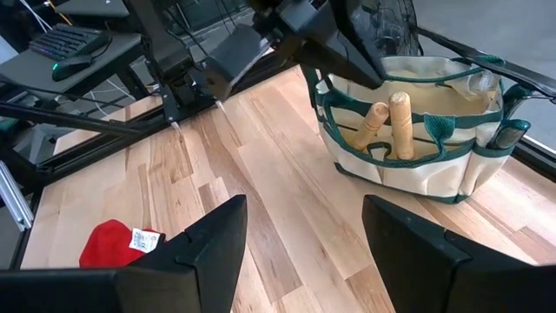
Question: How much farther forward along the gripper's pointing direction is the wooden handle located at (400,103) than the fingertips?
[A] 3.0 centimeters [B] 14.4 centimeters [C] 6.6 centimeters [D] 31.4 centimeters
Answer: B

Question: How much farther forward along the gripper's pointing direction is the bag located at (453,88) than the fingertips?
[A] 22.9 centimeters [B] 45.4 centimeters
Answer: A

